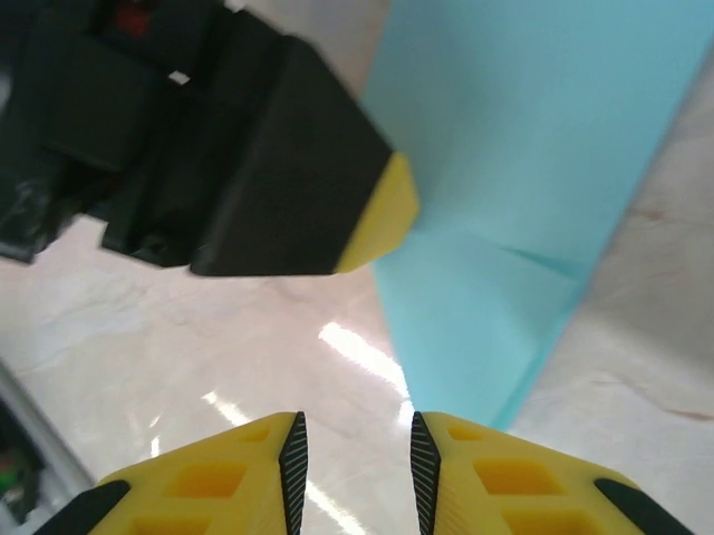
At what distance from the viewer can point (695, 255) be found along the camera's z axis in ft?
0.366

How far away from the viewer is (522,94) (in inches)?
5.13

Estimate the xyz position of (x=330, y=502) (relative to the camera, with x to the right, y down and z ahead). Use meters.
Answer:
(-0.009, 0.099, 0.185)

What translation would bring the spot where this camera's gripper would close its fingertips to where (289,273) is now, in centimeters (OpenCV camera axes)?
(-1.7, -3.4, 1.8)

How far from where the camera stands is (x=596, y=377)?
0.127 m

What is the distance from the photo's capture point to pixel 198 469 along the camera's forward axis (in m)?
0.069

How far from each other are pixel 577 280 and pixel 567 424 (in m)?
0.044

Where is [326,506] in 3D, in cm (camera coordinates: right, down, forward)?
(-1.1, 10.2, 18.6)

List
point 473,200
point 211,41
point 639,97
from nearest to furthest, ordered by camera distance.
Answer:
1. point 211,41
2. point 639,97
3. point 473,200

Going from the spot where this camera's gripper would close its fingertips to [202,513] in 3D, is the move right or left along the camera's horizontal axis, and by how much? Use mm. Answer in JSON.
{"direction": "left", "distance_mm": 21}

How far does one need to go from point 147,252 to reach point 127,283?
0.169 meters

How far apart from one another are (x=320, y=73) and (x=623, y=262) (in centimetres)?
9.5

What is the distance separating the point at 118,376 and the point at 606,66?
285 mm

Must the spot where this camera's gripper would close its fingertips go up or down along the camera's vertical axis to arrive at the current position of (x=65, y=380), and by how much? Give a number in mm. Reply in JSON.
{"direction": "down", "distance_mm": 43}

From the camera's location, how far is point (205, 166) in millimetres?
102

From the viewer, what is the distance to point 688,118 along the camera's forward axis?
0.110 meters

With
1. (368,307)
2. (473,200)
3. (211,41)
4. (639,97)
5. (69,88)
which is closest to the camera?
(69,88)

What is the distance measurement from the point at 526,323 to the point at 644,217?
0.144 ft

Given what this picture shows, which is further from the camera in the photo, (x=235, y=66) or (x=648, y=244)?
(x=648, y=244)

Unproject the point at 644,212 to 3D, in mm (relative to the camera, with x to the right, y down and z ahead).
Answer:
(79, -15, 117)

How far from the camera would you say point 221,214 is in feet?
0.321

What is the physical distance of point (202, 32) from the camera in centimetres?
8.0

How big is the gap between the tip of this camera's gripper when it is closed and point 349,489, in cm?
10.3

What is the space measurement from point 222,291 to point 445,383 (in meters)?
0.114

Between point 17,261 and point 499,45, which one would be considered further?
point 499,45

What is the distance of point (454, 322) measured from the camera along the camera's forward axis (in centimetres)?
14.8

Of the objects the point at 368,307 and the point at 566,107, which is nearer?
the point at 566,107
